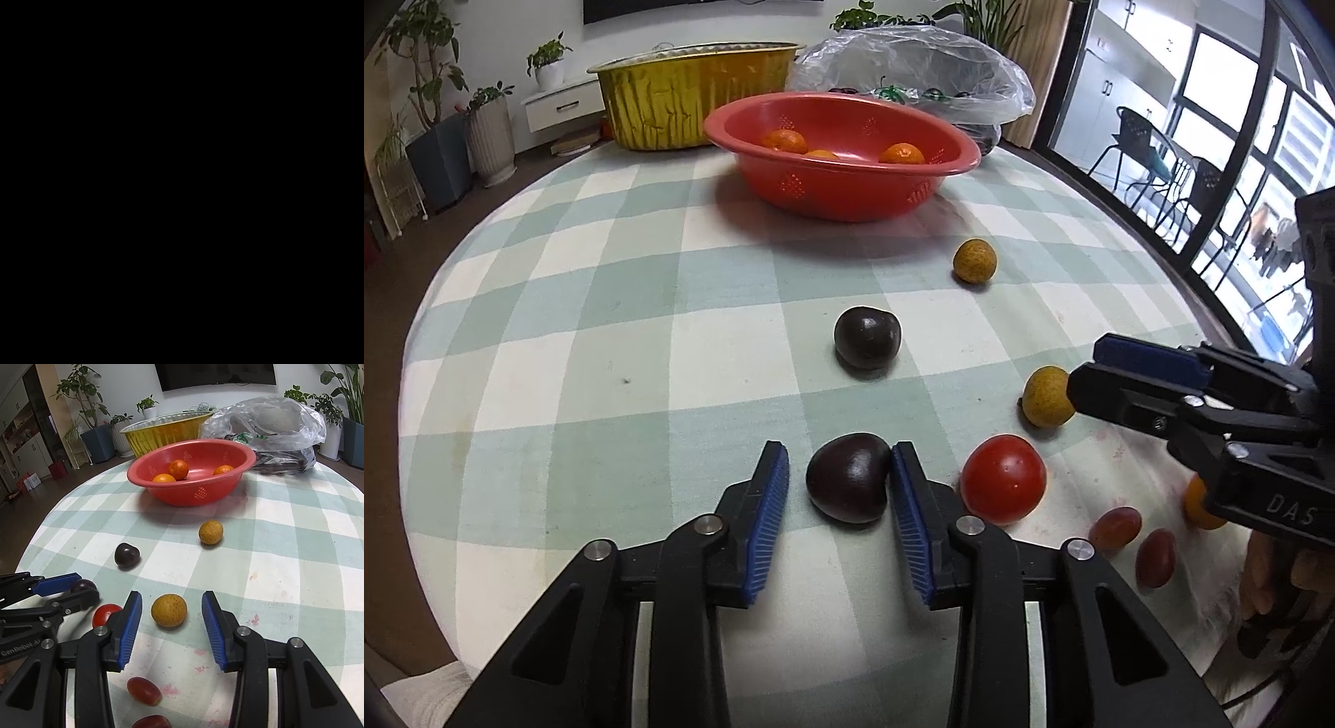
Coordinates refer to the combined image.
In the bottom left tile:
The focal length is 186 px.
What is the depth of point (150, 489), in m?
0.24
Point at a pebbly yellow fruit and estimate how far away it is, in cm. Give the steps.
Pixel: (168, 610)
Edges: (150, 611), (187, 611)
Size in the image = 187 - 150 = 37 px
Actual size ≈ 2.9 cm
Depth = focal length * actual size / size in the image = 186 * 2.9 / 37 = 14.6 cm
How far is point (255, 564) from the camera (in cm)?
17.1
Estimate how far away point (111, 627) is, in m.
0.09
